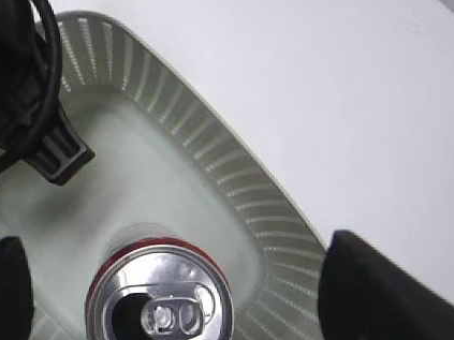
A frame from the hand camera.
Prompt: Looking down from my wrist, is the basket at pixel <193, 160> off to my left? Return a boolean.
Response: false

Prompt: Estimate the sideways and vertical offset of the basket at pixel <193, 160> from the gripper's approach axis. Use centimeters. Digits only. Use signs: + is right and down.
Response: 1.4, 7.2

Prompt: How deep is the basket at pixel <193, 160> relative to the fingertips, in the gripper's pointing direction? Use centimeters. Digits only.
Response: 23.2

